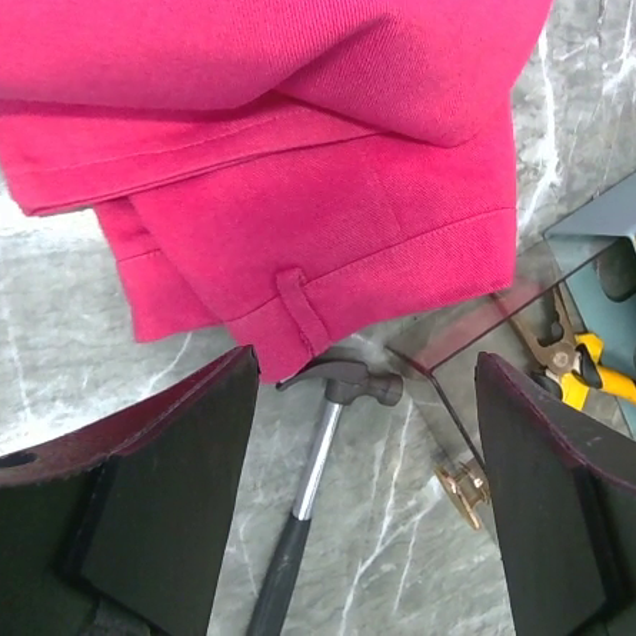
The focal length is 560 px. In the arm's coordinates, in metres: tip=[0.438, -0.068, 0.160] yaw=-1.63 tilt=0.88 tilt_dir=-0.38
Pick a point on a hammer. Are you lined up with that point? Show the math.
Hammer: at (350, 379)
Going straight down, the gripper lands at: (285, 318)
Offset right in the image ≈ 0.035 m
Offset up in the image ≈ -0.033 m
Image right, in the arm's axes = (cos(yaw), sin(yaw)) = (cos(-1.63), sin(-1.63)) = (-0.059, -0.998)
Image up, in the arm's axes = (-sin(yaw), cos(yaw)) = (0.998, -0.059)
Move = offset right × image right + offset up × image up = 0.035 × (-0.059, -0.998) + (-0.033) × (0.998, -0.059) = (-0.035, -0.033) m
New position = tip + move = (0.438, -0.068) + (-0.035, -0.033) = (0.403, -0.101) m
Distance to move = √((-0.035)² + (-0.033)²) = 0.048 m
Lined up (within 0.02 m)? 0.048 ≥ 0.02, so no
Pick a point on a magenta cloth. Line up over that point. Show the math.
Magenta cloth: at (277, 125)
Going straight down, the gripper lands at: (285, 318)
Offset right in the image ≈ -0.005 m
Offset up in the image ≈ 0.086 m
Image right, in the arm's axes = (cos(yaw), sin(yaw)) = (cos(-1.63), sin(-1.63)) = (-0.059, -0.998)
Image up, in the arm's axes = (-sin(yaw), cos(yaw)) = (0.998, -0.059)
Move = offset right × image right + offset up × image up = -0.005 × (-0.059, -0.998) + 0.086 × (0.998, -0.059) = (0.086, 0.000) m
New position = tip + move = (0.438, -0.068) + (0.086, 0.000) = (0.524, -0.068) m
Distance to move = √(0.086² + 0.000²) = 0.086 m
Lined up to begin with (within 0.02 m)? 0.086 ≥ 0.02, so no
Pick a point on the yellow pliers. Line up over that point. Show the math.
Yellow pliers: at (566, 353)
Going straight down, the gripper lands at: (285, 318)
Offset right in the image ≈ 0.159 m
Offset up in the image ≈ -0.025 m
Image right, in the arm's axes = (cos(yaw), sin(yaw)) = (cos(-1.63), sin(-1.63)) = (-0.059, -0.998)
Image up, in the arm's axes = (-sin(yaw), cos(yaw)) = (0.998, -0.059)
Move = offset right × image right + offset up × image up = 0.159 × (-0.059, -0.998) + (-0.025) × (0.998, -0.059) = (-0.034, -0.157) m
New position = tip + move = (0.438, -0.068) + (-0.034, -0.157) = (0.404, -0.225) m
Distance to move = √((-0.034)² + (-0.157)²) = 0.161 m
Lined up to begin with (within 0.02 m)? 0.161 ≥ 0.02, so no
